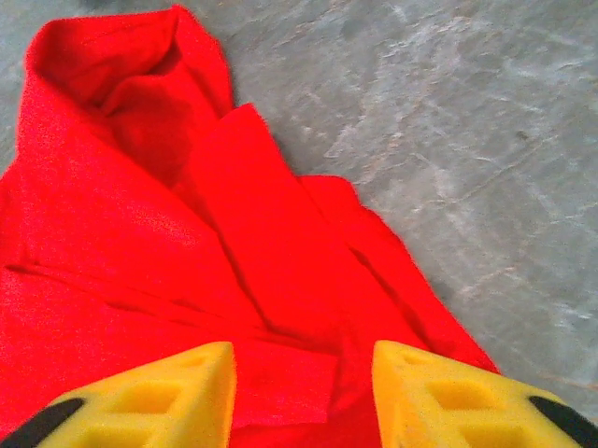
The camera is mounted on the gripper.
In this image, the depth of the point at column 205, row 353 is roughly 8.3 cm.
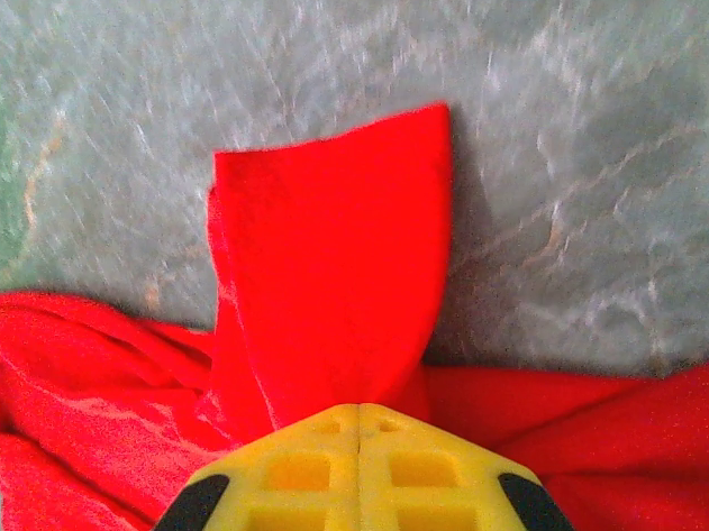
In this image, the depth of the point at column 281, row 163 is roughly 14.2 cm.
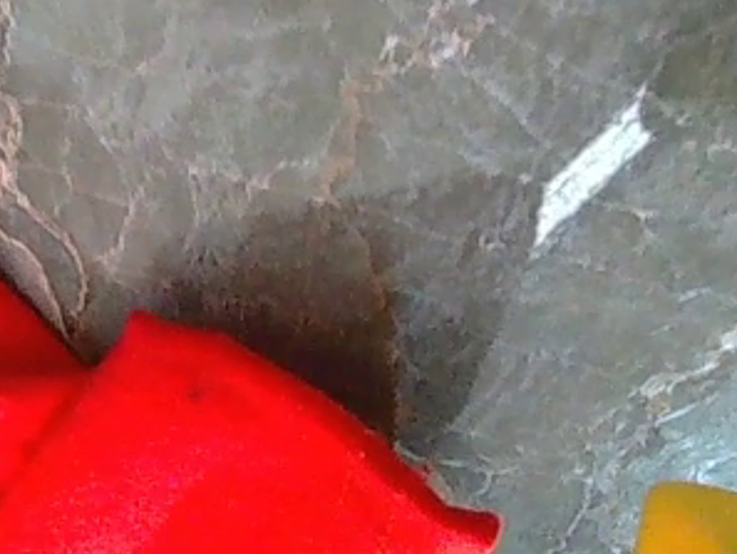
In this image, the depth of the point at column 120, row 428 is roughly 14.1 cm.
